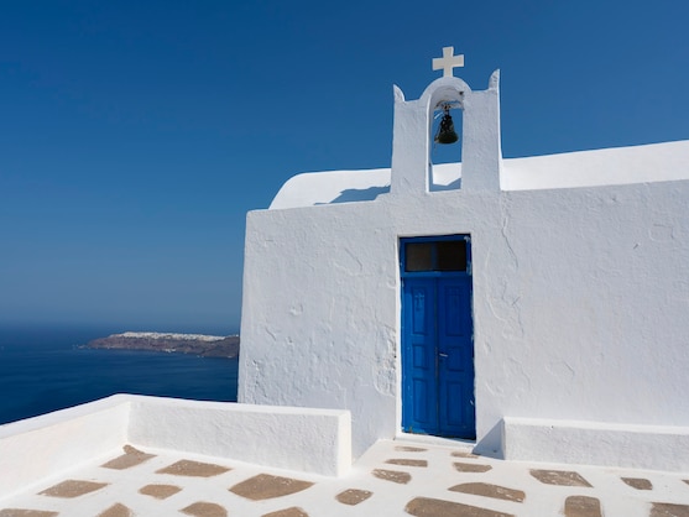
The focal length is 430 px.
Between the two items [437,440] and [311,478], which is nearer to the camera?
[311,478]

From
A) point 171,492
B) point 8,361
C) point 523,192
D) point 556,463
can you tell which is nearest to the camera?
point 171,492

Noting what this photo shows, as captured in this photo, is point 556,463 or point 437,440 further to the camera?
point 437,440

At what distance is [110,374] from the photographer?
1881 inches

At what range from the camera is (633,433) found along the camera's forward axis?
3839 millimetres

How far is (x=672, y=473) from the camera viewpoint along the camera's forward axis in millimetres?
3695

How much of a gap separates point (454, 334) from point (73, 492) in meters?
3.70

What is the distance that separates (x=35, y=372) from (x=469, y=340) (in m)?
59.9

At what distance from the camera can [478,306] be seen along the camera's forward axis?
183 inches

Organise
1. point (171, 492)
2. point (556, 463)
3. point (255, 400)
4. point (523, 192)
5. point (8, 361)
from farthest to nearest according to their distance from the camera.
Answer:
point (8, 361)
point (255, 400)
point (523, 192)
point (556, 463)
point (171, 492)

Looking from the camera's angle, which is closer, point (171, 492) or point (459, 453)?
point (171, 492)

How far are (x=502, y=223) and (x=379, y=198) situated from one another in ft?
4.65

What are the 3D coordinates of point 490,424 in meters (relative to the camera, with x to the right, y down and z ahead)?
(1.50, 1.71, 4.45)

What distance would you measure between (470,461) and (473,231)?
90.9 inches

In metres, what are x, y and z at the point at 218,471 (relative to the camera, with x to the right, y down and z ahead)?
(-1.02, 1.73, 3.52)

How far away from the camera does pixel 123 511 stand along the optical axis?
2.77m

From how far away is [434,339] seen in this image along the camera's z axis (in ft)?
16.1

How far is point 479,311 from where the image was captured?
4.63 metres

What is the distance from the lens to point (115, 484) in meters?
3.23

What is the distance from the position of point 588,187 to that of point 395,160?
2.08m

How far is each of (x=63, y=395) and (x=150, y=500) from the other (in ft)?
133

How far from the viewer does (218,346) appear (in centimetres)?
6313

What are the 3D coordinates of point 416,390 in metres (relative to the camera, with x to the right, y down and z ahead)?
(0.82, 1.50, 4.93)
